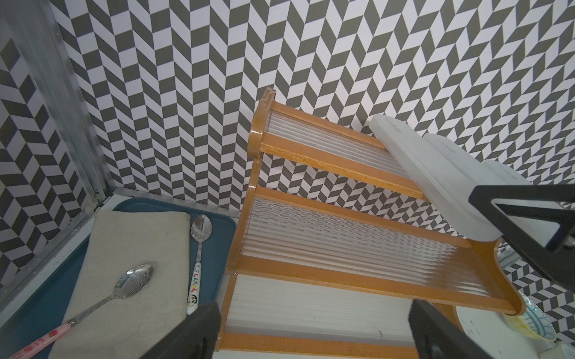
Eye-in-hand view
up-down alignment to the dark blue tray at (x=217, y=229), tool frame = Down 0.179 metres
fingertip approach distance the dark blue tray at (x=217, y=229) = 0.294 metres
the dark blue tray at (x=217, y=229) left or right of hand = Left
